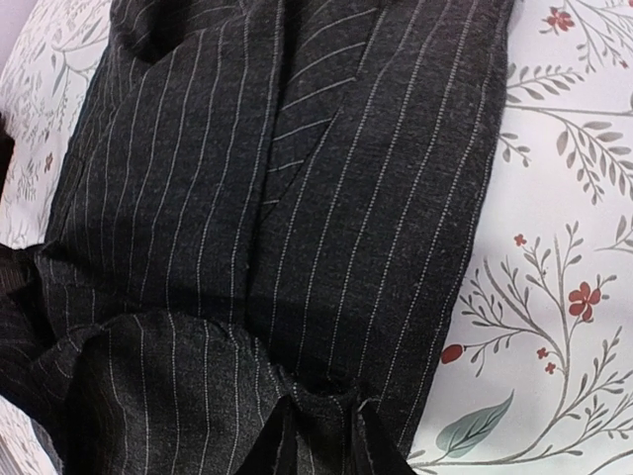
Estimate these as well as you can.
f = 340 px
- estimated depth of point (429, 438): 0.102m
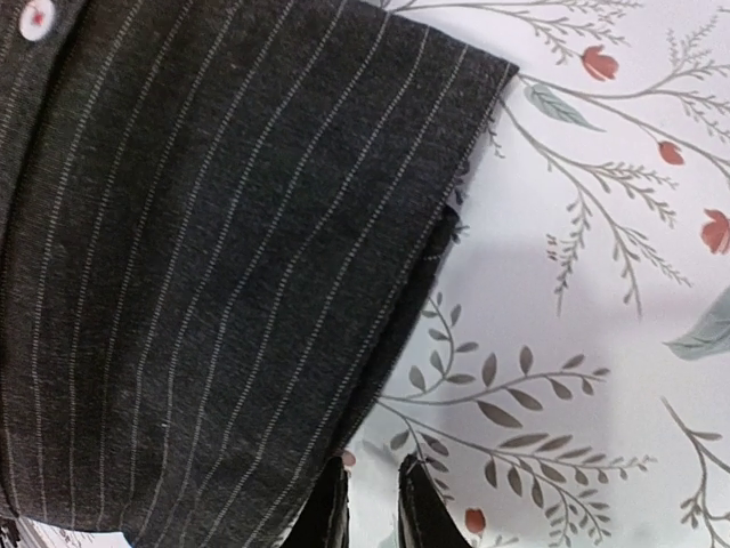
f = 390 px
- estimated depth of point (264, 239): 0.101m
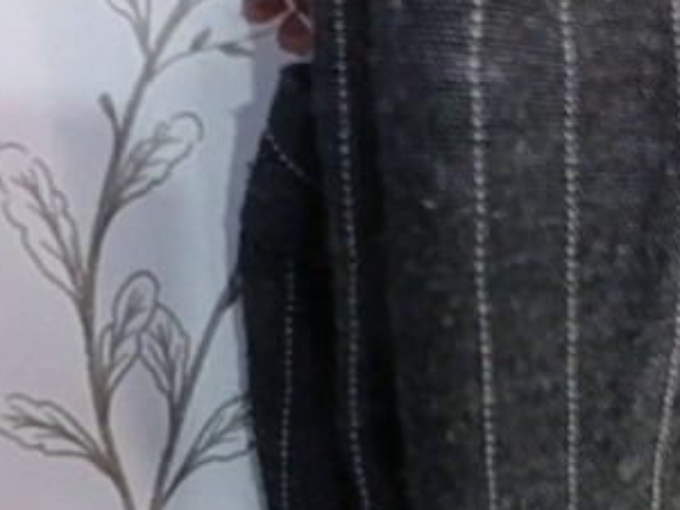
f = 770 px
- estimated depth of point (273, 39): 0.088m
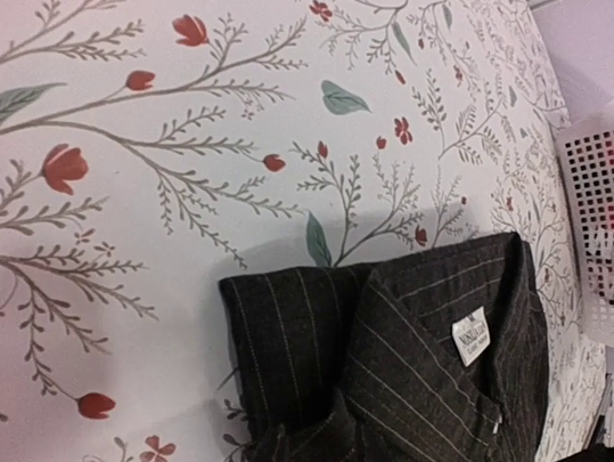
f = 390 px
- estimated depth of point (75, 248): 0.105m
